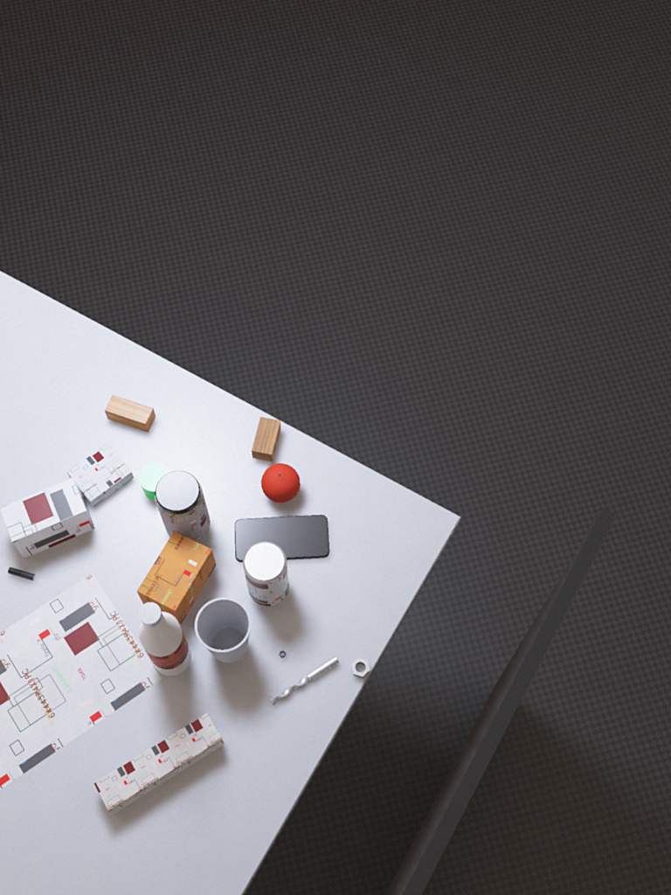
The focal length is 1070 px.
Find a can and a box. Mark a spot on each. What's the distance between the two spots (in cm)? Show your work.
Can: at (266, 573), depth ≈ 159.7 cm
Box: at (158, 764), depth ≈ 155.7 cm
Offset in the image plane ≈ 31.2 cm
Depth offset = 159.7 - 155.7 = 4.0 cm
Total distance = sqrt(offset in the image plane^2 + depth offset^2) = sqrt(31.2^2 + 4.0^2) = 31.5 cm
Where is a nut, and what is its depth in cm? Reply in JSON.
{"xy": [363, 662], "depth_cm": 165.3}
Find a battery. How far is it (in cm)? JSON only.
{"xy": [21, 573], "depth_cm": 171.2}
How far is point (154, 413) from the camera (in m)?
1.83
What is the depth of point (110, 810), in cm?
153.6
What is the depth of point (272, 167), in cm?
311.9
